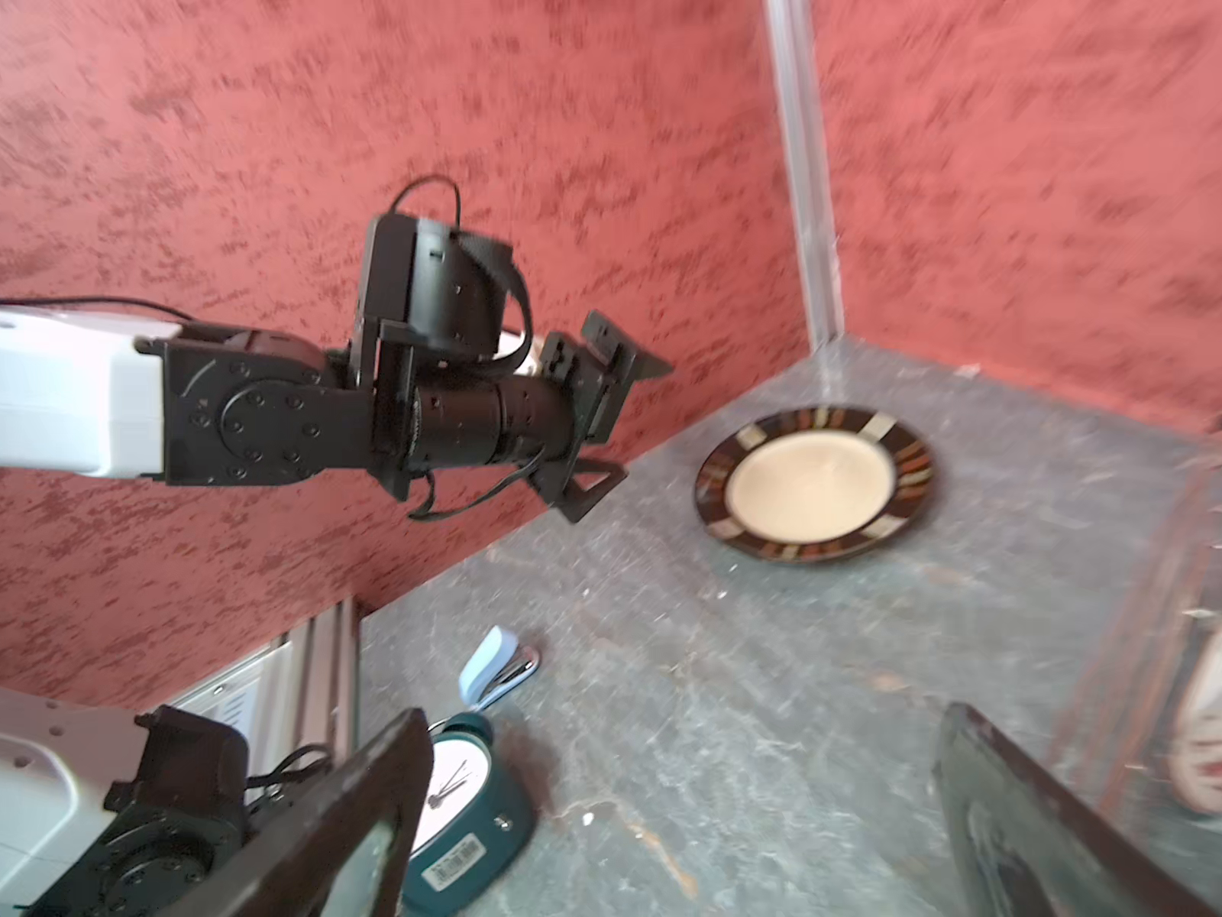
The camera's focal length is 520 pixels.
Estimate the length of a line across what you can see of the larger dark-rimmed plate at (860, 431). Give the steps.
Physical size: about 22.0 cm
Edges: (696, 506), (933, 462)
Size in pixels = sqrt((933 - 696)^2 + (506 - 462)^2) = 241 px
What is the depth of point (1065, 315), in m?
0.509
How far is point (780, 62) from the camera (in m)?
0.630
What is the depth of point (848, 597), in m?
0.408
